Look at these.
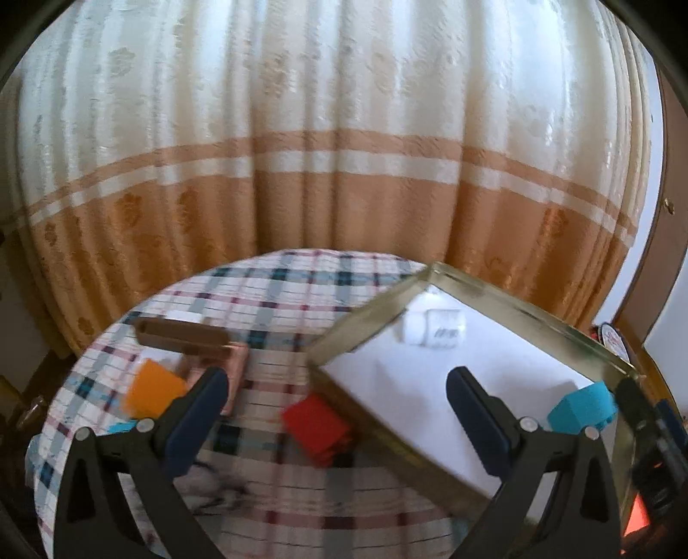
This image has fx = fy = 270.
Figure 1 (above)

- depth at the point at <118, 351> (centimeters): 20.1
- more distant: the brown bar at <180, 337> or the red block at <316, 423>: brown bar
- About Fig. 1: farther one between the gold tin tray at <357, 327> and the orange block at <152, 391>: gold tin tray
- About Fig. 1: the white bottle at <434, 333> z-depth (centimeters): 22.7
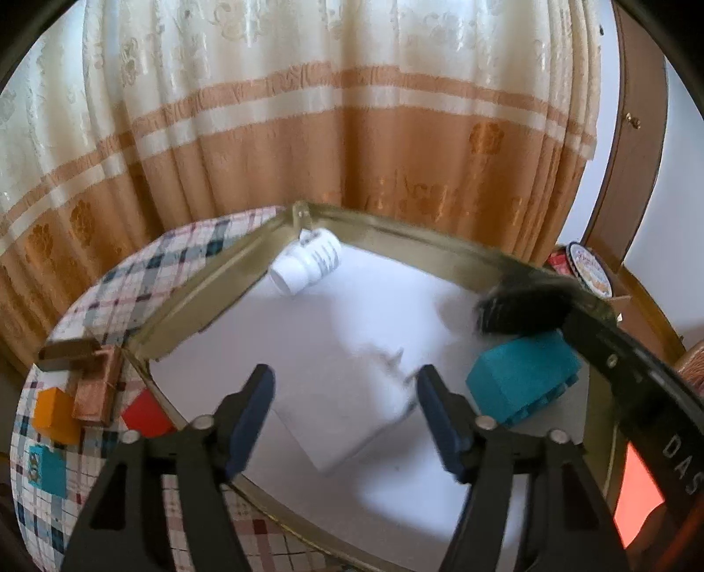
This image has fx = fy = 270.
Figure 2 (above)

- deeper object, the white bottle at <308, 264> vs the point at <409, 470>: white bottle at <308, 264>
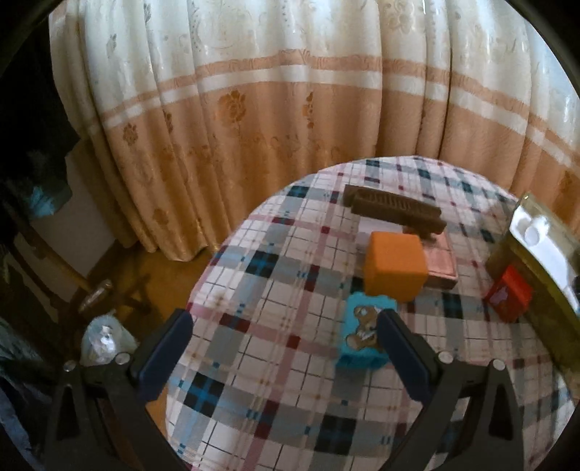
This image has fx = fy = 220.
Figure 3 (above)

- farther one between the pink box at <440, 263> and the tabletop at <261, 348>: pink box
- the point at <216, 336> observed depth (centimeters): 13.5
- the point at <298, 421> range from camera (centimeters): 9.7
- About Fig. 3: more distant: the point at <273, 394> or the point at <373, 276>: point at <373, 276>
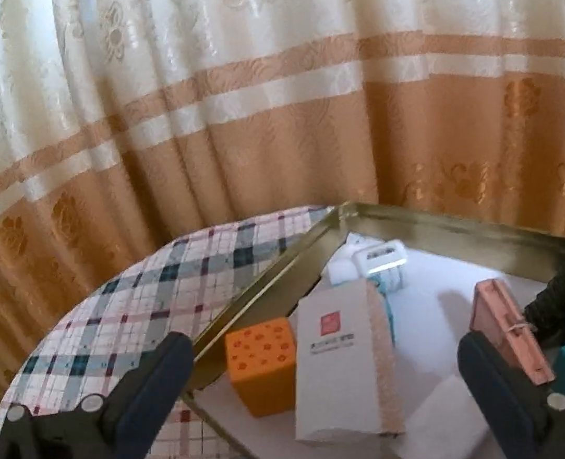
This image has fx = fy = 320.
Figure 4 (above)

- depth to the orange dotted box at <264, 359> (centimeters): 15.5
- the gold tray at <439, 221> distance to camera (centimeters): 21.5
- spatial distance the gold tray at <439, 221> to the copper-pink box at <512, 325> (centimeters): 10.9
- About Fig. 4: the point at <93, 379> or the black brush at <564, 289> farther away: point at <93, 379>
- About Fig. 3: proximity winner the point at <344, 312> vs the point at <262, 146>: point at <344, 312>
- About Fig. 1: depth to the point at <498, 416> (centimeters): 6.7
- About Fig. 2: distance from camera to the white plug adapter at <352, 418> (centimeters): 12.2
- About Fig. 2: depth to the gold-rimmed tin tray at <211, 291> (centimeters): 18.9
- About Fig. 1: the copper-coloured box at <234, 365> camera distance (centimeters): 20.2
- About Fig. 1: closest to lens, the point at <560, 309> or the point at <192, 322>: point at <192, 322>
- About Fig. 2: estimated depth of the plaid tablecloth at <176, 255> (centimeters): 26.8
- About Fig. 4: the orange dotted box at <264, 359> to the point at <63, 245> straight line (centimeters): 40.6
